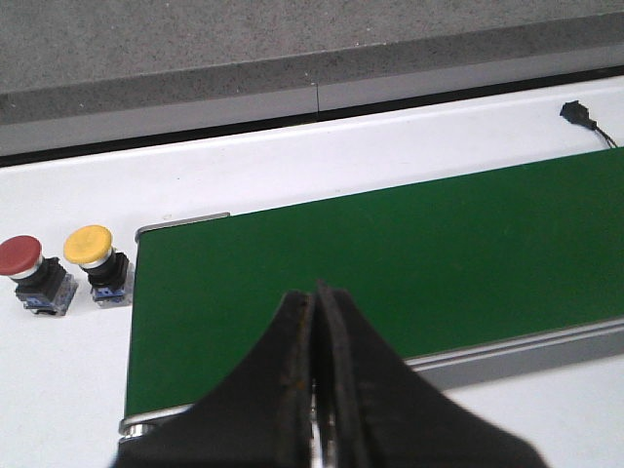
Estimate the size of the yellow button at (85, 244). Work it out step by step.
Actual span ≈ 3.7 cm
Endpoints: (64, 244), (111, 244)
Span in pixels = 111 - 64 = 47 px
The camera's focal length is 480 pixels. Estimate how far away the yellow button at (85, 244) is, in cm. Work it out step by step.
Distance = focal length * actual span / span in pixels = 480 * 3.7 / 47 = 37.8 cm
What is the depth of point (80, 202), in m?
0.515
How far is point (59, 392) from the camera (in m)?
0.384
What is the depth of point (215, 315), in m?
0.344
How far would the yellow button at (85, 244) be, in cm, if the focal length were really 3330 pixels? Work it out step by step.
Distance = focal length * actual span / span in pixels = 3330 * 3.7 / 47 = 262.1 cm
